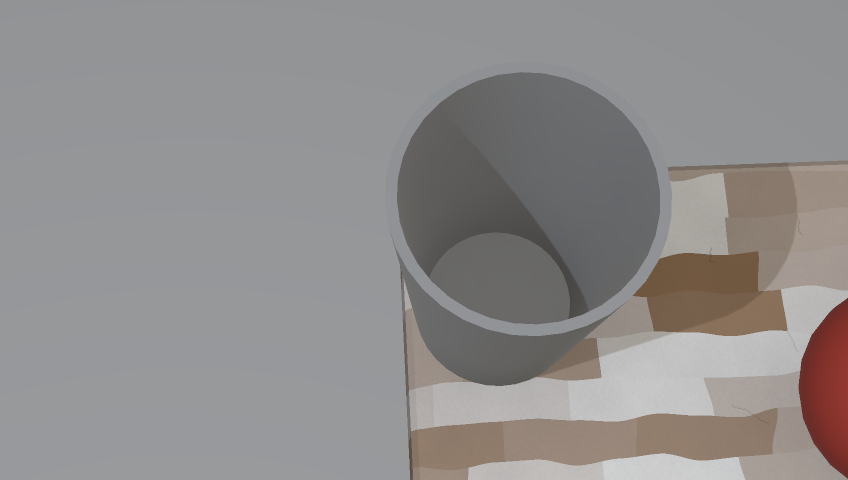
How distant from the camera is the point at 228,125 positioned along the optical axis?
1.560 metres

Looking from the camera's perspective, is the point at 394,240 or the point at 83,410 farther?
the point at 83,410

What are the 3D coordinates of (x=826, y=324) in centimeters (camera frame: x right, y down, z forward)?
(11.7, 2.5, 54.9)

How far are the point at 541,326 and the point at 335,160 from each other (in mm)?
1095

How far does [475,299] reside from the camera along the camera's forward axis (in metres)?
0.582

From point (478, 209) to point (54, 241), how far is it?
3.311ft

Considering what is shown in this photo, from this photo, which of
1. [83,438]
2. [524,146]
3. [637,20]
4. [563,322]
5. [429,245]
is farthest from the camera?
[637,20]

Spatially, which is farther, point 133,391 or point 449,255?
point 133,391

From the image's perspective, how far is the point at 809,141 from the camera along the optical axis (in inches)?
61.95

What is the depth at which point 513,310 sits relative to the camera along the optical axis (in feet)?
1.908

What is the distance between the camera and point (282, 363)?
59.27 inches

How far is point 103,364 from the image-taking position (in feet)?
4.922

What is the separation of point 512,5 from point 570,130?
3.612ft

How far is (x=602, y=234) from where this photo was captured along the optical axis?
537 mm

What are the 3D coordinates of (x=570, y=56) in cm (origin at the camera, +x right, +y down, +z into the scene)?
(12.3, -15.4, 158.7)

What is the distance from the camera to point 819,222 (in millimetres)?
597

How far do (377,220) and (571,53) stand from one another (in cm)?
22.0
